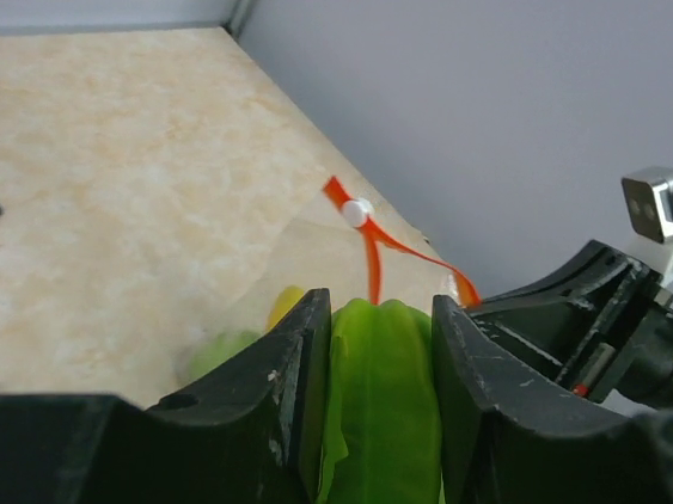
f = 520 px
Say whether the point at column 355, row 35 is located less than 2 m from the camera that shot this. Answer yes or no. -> Yes.
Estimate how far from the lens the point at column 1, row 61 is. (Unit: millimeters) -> 561 mm.
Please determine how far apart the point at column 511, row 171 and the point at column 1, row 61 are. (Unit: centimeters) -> 62.3 cm.
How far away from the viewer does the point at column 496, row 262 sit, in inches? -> 30.7 in.
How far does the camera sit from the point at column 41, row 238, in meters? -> 0.467 m.
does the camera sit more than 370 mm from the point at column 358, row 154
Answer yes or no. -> Yes.
